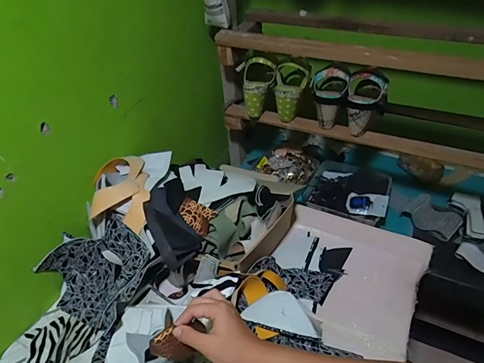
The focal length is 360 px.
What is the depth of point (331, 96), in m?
0.781
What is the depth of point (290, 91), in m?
0.814
